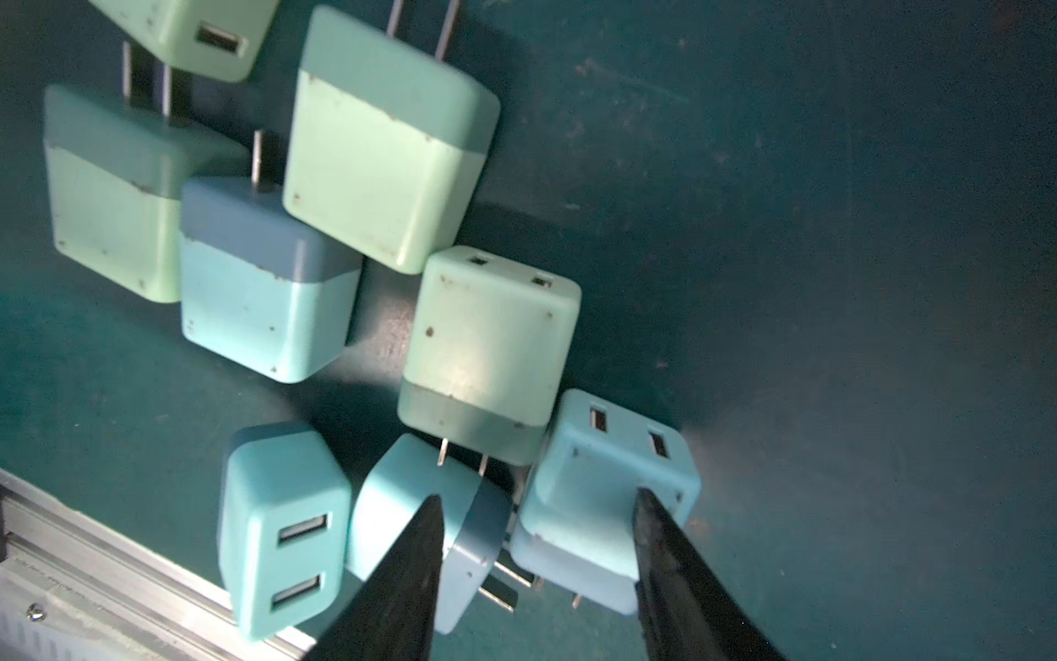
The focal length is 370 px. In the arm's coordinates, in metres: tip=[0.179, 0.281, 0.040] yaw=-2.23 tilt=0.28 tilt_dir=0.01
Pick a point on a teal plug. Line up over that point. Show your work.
Teal plug: pixel (284, 487)
Going straight down, the gripper lands at: (549, 513)
Offset right in the picture ≈ -0.071 m
Offset up in the picture ≈ 0.004 m
Picture right, in the arm's axes = (cos(yaw), sin(yaw)) = (cos(-2.23), sin(-2.23)) = (-0.612, -0.790)
Picture up, in the arm's axes = (-sin(yaw), cos(yaw)) = (0.790, -0.612)
Move = offset right × picture right + offset up × picture up = -0.071 × (-0.612, -0.790) + 0.004 × (0.790, -0.612) = (0.047, 0.054) m
New position = tip + move = (0.179, 0.281) + (0.047, 0.054) = (0.226, 0.335) m
Distance to move = √(0.047² + 0.054²) = 0.072 m
Lined up before moving (within 0.02 m)? 0.072 ≥ 0.02, so no
